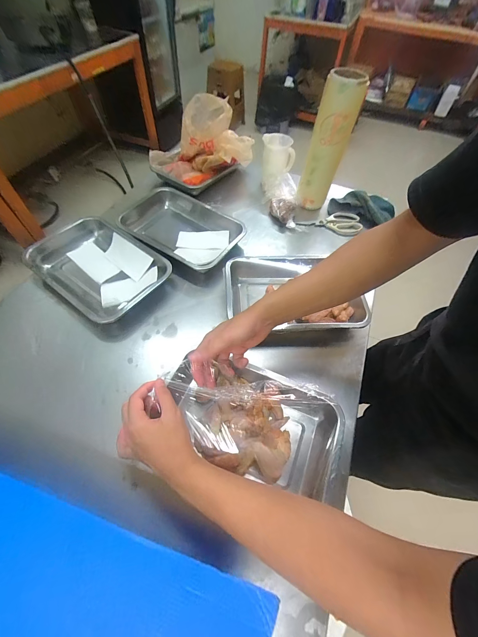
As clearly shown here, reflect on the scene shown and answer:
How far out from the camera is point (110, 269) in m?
0.648

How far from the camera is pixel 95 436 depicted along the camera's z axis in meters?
0.450

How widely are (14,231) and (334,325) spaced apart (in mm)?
2083

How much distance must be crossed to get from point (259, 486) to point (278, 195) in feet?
2.505

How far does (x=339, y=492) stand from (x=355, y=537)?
209mm

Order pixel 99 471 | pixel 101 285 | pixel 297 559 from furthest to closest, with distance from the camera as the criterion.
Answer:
pixel 101 285, pixel 99 471, pixel 297 559

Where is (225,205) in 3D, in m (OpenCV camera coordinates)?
(-0.044, -0.359, 0.828)

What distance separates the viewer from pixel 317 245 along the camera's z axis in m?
0.759

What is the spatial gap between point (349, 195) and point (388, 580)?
888 mm

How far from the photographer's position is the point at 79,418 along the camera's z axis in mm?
462

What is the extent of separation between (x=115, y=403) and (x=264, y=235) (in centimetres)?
56.3

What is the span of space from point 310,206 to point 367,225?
0.181m

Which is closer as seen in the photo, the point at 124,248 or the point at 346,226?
the point at 124,248

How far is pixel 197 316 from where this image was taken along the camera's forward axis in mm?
605

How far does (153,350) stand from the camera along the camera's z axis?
0.550 m

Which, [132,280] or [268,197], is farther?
[268,197]

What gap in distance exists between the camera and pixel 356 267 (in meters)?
0.393

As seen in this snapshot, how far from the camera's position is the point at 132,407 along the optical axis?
354mm

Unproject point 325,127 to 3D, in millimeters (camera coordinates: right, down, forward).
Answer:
(211, -467, 636)

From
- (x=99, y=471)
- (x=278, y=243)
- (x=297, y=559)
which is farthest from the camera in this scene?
(x=278, y=243)

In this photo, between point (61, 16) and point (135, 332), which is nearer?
point (135, 332)

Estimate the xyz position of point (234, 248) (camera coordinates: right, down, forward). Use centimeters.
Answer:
(-1.1, -17.7, 66.0)

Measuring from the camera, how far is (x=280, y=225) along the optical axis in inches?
30.14
